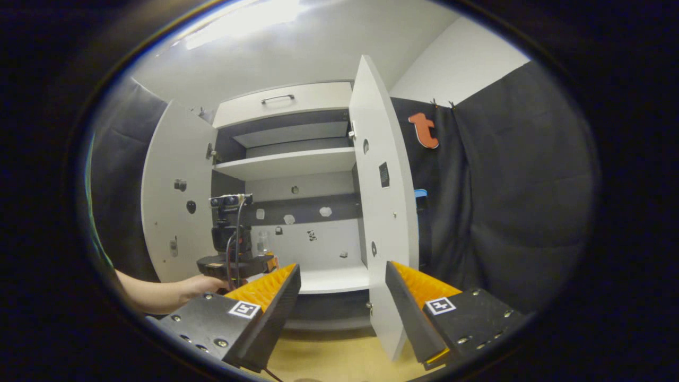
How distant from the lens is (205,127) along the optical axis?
1.183 feet

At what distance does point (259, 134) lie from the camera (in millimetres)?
576

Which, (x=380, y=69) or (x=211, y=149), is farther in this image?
(x=380, y=69)

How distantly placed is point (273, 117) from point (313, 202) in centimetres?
41.3

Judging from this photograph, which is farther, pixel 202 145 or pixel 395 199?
pixel 202 145

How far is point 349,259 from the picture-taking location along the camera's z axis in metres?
0.70

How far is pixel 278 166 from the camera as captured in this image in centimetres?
52.9

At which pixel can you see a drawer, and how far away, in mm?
(276,103), 458 mm

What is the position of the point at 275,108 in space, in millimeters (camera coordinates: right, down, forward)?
(-209, -317, 456)

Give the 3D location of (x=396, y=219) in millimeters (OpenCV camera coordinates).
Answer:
(78, 39, 226)

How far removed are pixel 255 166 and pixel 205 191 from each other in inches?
7.39

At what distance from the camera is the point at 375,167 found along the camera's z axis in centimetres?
30.1

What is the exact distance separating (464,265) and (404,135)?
103.2cm

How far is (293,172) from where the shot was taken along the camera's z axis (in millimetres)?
642

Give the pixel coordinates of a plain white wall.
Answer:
[456, 69]

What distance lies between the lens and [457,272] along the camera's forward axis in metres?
0.83

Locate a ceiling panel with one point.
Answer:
[238, 26]

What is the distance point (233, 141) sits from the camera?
1.828 feet

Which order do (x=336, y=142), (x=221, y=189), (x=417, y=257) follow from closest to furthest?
(x=417, y=257) < (x=221, y=189) < (x=336, y=142)

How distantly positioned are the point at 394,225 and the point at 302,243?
0.55m
